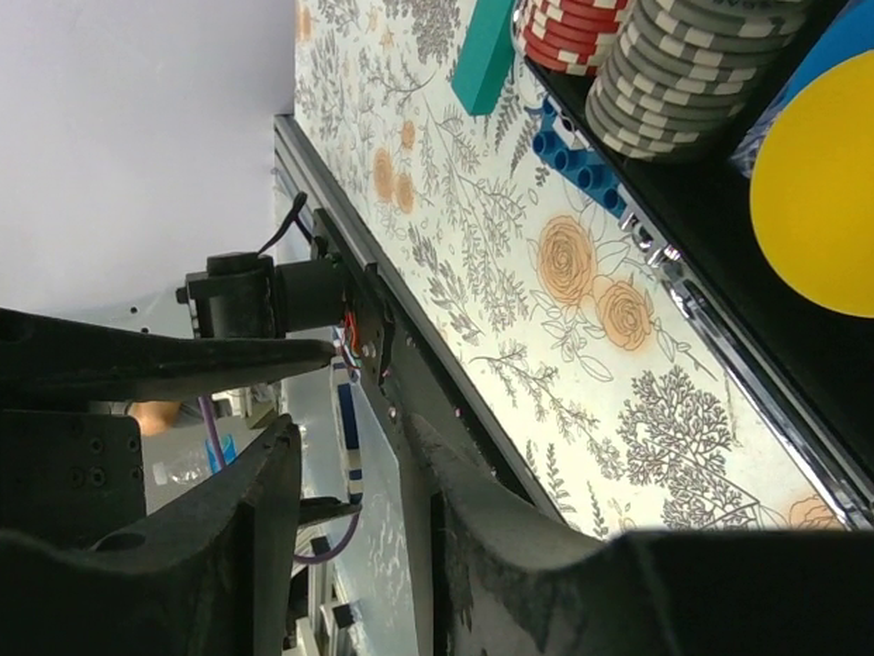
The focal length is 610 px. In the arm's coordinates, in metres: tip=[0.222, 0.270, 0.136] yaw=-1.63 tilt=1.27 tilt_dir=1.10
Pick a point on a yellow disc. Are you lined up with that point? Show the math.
Yellow disc: at (846, 186)
Where the gripper would land if lowered vertically: (740, 342)
Offset right in the image ≈ 0.036 m
Offset up in the image ≈ 0.058 m
Image right, in the arm's axes = (cos(yaw), sin(yaw)) = (cos(-1.63), sin(-1.63)) = (-0.059, -0.998)
Image up, in the arm's axes = (-sin(yaw), cos(yaw)) = (0.998, -0.059)
Move = offset right × image right + offset up × image up = 0.036 × (-0.059, -0.998) + 0.058 × (0.998, -0.059) = (0.056, -0.039) m
Target = tip + move = (0.222, 0.270) + (0.056, -0.039) = (0.278, 0.231) m
Distance to move = √(0.056² + (-0.039)²) = 0.068 m
Lined up (within 0.02 m)? 0.068 ≥ 0.02, so no
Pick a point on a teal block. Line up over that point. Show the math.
Teal block: at (486, 52)
Where the gripper would land if lowered vertically: (740, 342)
Offset right in the image ≈ -0.153 m
Offset up in the image ≈ 0.075 m
Image right, in the arm's axes = (cos(yaw), sin(yaw)) = (cos(-1.63), sin(-1.63)) = (-0.059, -0.998)
Image up, in the arm's axes = (-sin(yaw), cos(yaw)) = (0.998, -0.059)
Move = offset right × image right + offset up × image up = -0.153 × (-0.059, -0.998) + 0.075 × (0.998, -0.059) = (0.084, 0.148) m
Target = tip + move = (0.222, 0.270) + (0.084, 0.148) = (0.306, 0.418) m
Distance to move = √(0.084² + 0.148²) = 0.170 m
Lined up before moving (within 0.02 m)? 0.170 ≥ 0.02, so no
